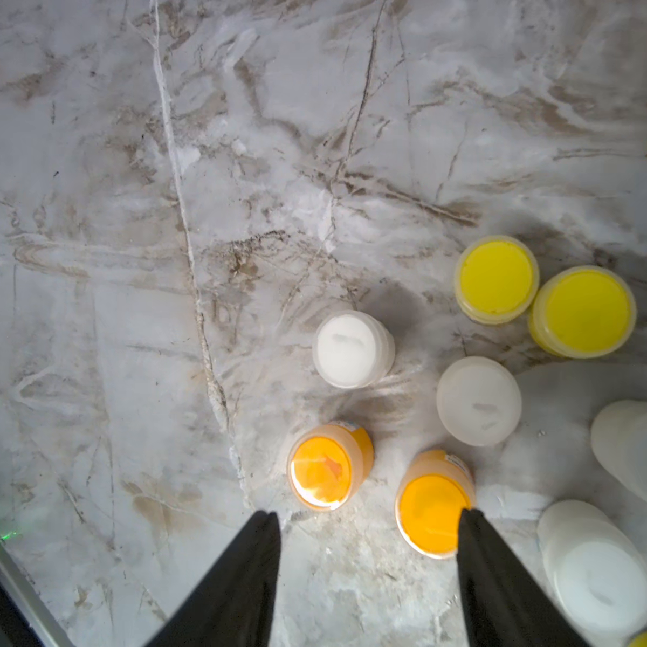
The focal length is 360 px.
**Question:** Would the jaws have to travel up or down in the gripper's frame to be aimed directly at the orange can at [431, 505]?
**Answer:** down

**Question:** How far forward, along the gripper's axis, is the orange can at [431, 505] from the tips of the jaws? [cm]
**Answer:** 3.9 cm

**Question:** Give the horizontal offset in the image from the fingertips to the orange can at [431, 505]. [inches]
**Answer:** 1.0 in to the right

